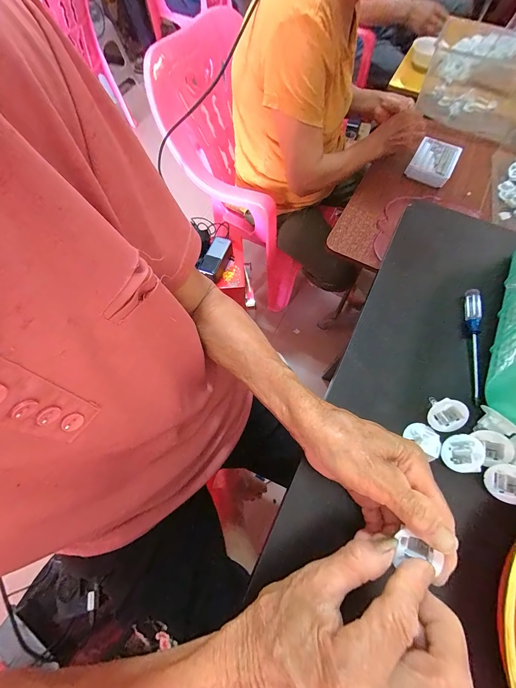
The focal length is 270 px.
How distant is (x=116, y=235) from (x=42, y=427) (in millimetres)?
125

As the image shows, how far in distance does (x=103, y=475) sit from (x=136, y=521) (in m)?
0.144

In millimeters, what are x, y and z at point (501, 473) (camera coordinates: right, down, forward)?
(202, 108, 223)

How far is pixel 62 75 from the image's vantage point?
0.138 meters

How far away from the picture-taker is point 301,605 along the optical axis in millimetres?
161

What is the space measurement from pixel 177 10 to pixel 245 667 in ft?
9.338

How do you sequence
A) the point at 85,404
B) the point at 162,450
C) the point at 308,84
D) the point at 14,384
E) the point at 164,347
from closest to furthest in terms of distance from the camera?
the point at 14,384
the point at 85,404
the point at 164,347
the point at 162,450
the point at 308,84

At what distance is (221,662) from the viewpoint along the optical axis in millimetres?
162

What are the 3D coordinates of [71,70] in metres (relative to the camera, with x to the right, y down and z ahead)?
(-0.099, -0.145, 0.143)

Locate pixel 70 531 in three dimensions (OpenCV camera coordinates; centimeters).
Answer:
(-16.5, 16.5, 23.7)

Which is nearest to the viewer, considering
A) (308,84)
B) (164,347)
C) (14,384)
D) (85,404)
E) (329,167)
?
(14,384)

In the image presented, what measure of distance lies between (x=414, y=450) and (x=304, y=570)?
4.35 inches

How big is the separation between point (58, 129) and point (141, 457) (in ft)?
0.868

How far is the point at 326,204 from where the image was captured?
993mm

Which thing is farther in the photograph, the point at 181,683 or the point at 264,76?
the point at 264,76

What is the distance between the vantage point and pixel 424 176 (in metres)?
0.660

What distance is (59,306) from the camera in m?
0.152

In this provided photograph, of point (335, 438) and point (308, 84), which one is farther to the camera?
point (308, 84)

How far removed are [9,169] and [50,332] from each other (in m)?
0.078

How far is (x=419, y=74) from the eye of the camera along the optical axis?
97.0 cm

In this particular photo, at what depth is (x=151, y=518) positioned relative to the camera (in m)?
0.358

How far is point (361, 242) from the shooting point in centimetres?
61.4

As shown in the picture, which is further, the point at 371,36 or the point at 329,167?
the point at 371,36
